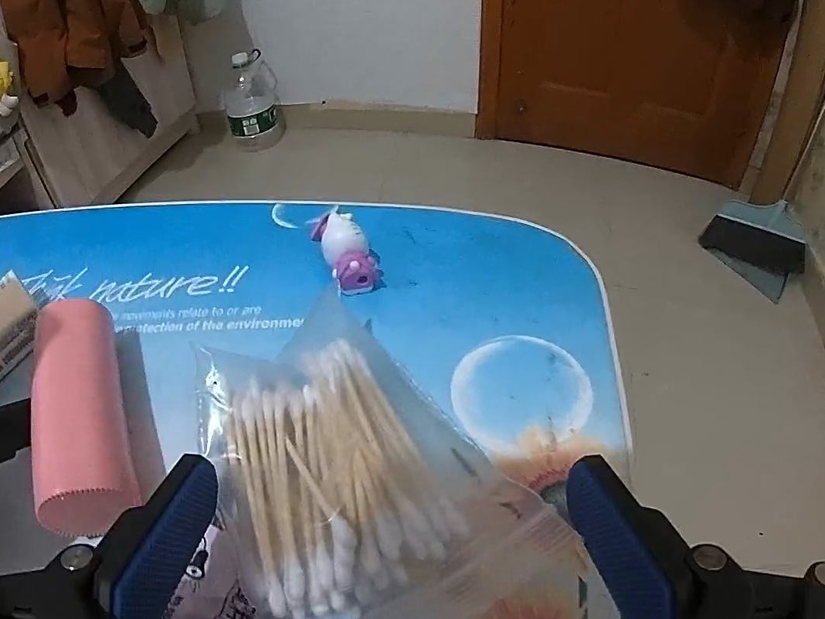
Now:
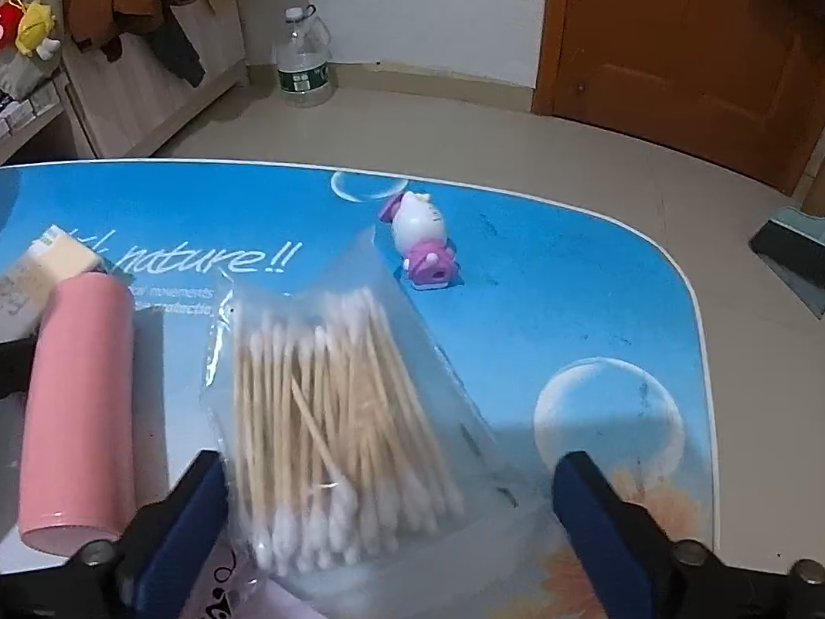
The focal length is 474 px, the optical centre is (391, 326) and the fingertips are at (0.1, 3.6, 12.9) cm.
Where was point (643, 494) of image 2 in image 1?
[555, 444]
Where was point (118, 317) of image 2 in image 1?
[104, 336]
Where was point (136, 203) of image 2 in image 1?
[103, 244]
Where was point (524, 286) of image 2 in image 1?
[442, 283]
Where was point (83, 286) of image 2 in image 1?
[69, 312]
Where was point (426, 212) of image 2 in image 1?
[348, 228]
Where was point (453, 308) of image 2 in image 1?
[380, 309]
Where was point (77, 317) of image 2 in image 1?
[68, 339]
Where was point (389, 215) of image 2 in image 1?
[319, 234]
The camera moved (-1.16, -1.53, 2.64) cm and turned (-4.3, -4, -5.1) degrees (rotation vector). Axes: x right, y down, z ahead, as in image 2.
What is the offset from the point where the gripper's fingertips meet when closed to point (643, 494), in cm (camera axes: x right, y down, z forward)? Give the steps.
Same point in image 1: (555, 444)
Lens distortion: too large to triangulate
Estimated depth ≈ 11.5 cm
Right of the camera ≈ 7.1 cm
Down from the camera ≈ 4.8 cm
From the fingertips = (right, down, depth) - fingertips = (7.1, 4.8, 11.5) - (0.1, 3.6, 12.9) = (7.0, 1.2, -1.4) cm
Between the fingers? no
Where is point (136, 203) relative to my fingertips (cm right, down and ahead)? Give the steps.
Same point in image 1: (103, 244)
Lens distortion: too large to triangulate
Estimated depth ≈ 20.8 cm
Right of the camera ≈ -12.8 cm
Down from the camera ≈ -6.2 cm
From the fingertips = (right, down, depth) - fingertips = (-12.8, -6.2, 20.8) - (0.1, 3.6, 12.9) = (-12.9, -9.8, 7.9) cm
Between the fingers? no
